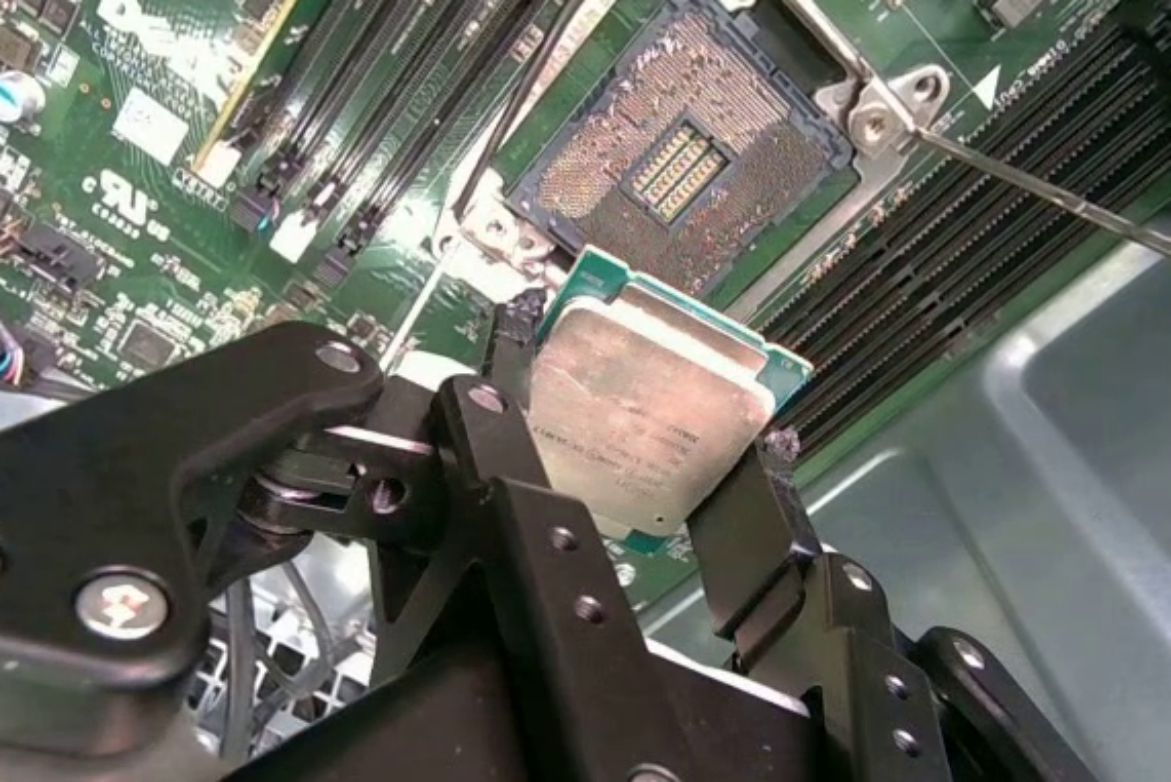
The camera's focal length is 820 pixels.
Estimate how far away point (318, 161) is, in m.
0.176
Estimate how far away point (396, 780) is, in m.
0.062
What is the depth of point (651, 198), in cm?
18.3
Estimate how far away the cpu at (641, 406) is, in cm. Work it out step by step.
Real size: about 4.2 cm
Opposite edges: (536, 347), (736, 460)
Size in pixels = sqrt((736 - 536)^2 + (460 - 347)^2) = 230 px
Distance from the camera = focal length * real size / size in pixels = 820 * 4.2 / 230 = 15.0 cm
